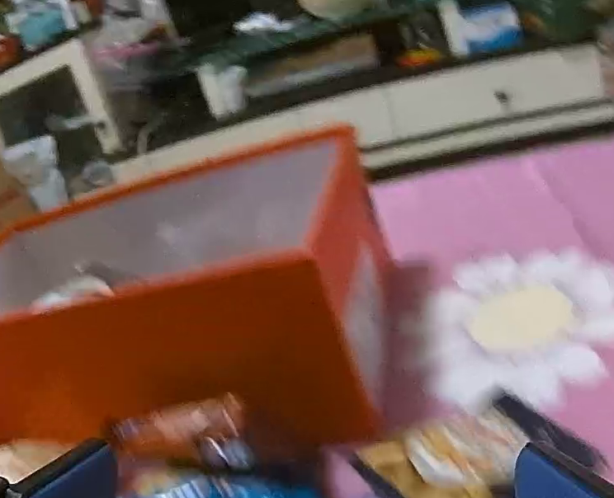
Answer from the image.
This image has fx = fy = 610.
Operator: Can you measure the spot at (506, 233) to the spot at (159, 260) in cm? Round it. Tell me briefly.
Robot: Just about 25 cm.
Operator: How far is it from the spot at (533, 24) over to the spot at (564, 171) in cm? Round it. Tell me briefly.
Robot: roughly 117 cm
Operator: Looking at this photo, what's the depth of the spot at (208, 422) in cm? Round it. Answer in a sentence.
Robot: I'd say 24 cm.
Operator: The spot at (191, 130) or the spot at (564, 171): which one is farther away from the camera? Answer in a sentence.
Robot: It would be the spot at (191, 130).
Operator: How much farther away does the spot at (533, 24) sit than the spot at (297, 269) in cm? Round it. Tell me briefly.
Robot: Roughly 122 cm.
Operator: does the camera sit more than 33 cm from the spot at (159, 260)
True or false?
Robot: True
